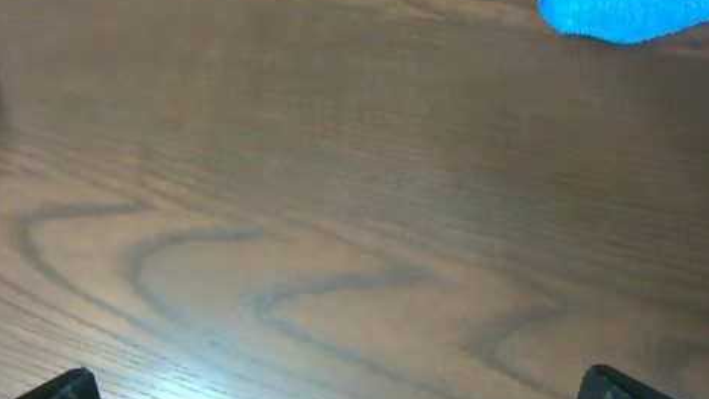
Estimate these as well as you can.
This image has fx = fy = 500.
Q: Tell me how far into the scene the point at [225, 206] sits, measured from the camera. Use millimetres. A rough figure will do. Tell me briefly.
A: 335 mm.
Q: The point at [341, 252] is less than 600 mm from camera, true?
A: Yes
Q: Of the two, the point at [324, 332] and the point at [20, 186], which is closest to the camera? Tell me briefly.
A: The nearer one is the point at [324, 332].
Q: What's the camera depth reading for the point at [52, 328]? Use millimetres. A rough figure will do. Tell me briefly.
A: Roughly 324 mm from the viewpoint.
